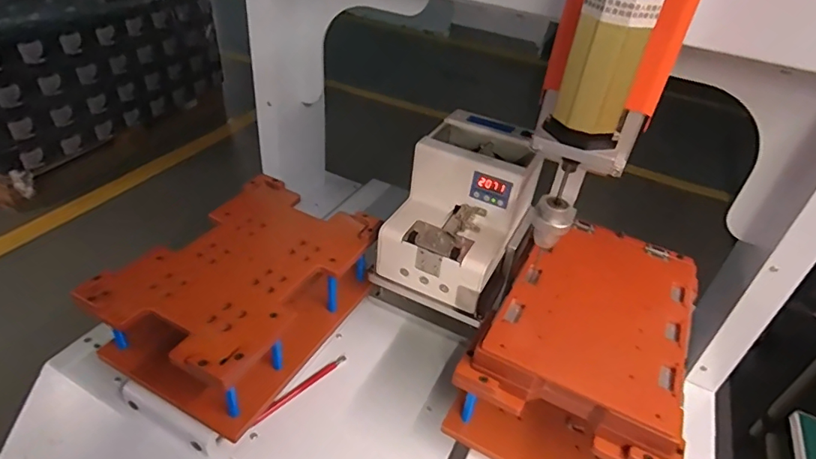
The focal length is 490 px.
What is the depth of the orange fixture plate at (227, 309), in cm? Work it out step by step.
Edge pixels: (366, 214), (188, 415)
Actual span: about 31.1 cm
Span in the image = sqrt((366 - 188)^2 + (415 - 214)^2) = 268 px
Depth = focal length * actual span / span in the image = 490 * 31.1 / 268 = 56.9 cm
